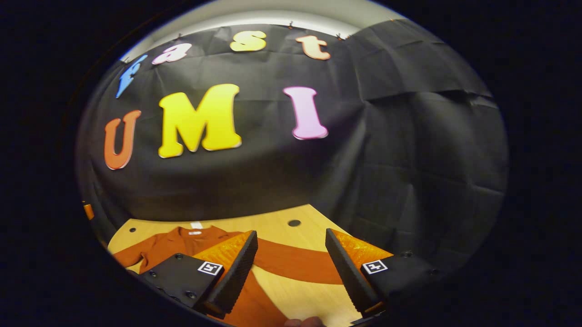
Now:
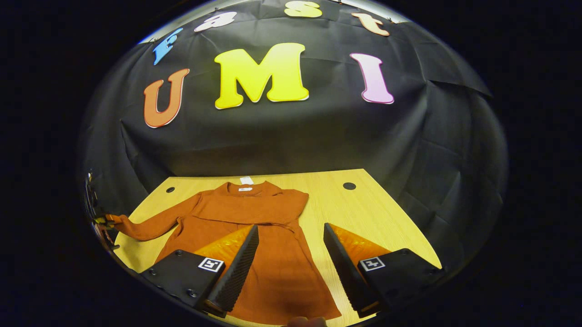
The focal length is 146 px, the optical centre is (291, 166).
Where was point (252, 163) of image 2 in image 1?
[198, 209]
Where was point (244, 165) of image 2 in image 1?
[191, 211]
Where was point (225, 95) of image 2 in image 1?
[167, 144]
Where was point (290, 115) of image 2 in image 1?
[225, 160]
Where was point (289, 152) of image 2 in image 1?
[230, 197]
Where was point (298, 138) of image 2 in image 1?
[236, 182]
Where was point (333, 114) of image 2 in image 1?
[266, 156]
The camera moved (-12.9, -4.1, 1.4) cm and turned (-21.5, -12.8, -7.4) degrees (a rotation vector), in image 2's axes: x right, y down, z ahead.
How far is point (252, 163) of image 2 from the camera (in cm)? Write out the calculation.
Match in image 1: (198, 209)
Lens distortion: too large to triangulate
Depth ≈ 68.2 cm
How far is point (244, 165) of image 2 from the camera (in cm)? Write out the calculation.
Match in image 1: (191, 211)
Lens distortion: too large to triangulate
Depth ≈ 68.6 cm
